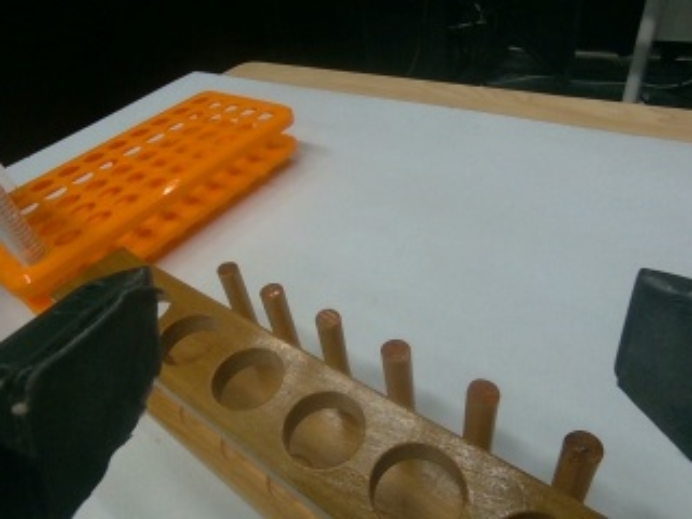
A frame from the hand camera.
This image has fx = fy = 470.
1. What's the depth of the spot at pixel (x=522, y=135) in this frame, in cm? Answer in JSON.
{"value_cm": 39.3}
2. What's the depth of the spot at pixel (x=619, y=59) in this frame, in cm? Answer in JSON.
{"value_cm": 190.5}
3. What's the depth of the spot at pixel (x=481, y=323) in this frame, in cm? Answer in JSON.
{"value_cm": 25.3}
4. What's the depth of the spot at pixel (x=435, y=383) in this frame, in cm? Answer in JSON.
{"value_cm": 23.0}
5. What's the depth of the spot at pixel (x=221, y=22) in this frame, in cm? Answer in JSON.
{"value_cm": 142.4}
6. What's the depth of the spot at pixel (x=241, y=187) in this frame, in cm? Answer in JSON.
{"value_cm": 36.7}
